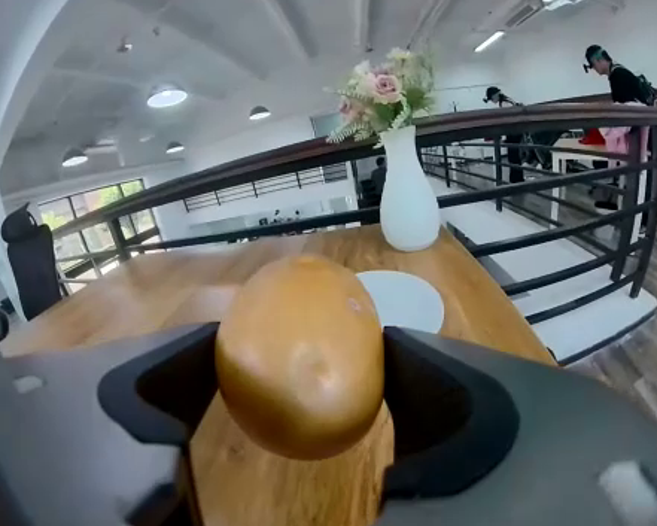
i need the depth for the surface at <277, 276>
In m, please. 0.089 m.
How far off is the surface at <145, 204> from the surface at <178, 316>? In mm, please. 672 mm
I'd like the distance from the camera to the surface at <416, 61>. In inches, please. Approximately 8.9 in.
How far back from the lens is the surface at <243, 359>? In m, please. Estimated at 0.071 m.
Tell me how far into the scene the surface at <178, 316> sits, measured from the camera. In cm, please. 32.2 cm.
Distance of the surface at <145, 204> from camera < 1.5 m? yep
